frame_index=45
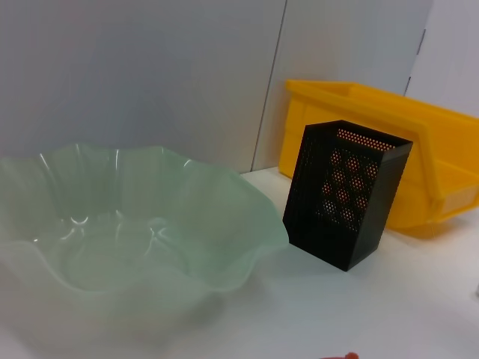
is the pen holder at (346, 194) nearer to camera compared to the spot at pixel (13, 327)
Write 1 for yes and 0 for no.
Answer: 0
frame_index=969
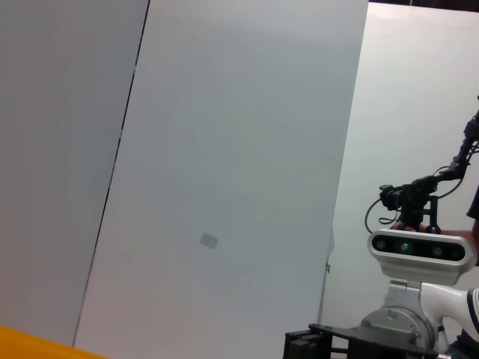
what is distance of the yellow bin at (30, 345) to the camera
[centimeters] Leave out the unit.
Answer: 53.0
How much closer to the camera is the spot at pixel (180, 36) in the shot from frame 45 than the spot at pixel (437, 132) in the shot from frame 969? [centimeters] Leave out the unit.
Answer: 241.5
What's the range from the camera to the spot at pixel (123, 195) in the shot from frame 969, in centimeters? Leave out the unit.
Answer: 82.0
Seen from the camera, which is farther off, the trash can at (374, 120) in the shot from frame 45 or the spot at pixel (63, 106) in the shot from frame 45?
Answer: trash can at (374, 120) in the shot from frame 45
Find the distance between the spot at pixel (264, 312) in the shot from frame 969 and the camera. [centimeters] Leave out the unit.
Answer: 76.6
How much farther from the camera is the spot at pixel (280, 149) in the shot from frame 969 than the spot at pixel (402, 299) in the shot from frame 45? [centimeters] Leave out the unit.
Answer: 42.7
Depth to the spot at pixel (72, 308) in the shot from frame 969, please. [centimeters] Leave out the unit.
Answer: 77.5
